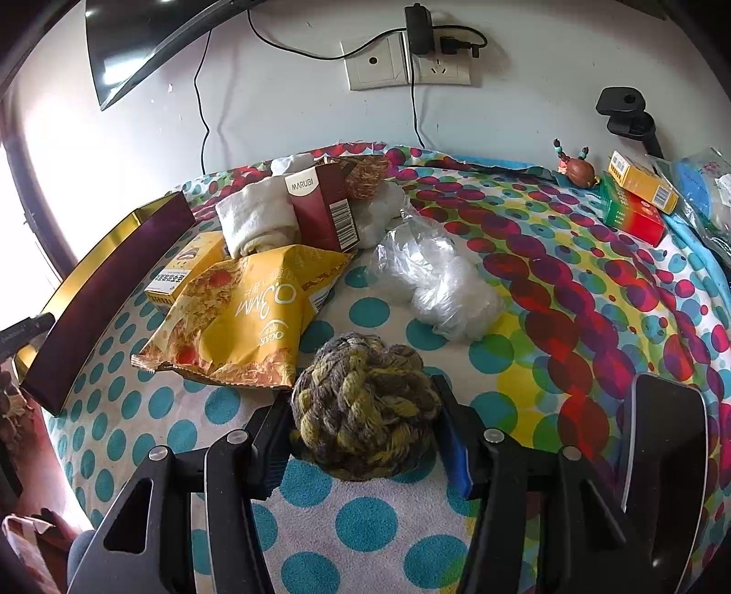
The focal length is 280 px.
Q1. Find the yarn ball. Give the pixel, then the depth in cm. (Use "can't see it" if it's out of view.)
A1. column 363, row 405, 7.4 cm

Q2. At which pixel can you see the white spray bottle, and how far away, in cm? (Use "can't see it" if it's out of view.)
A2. can't see it

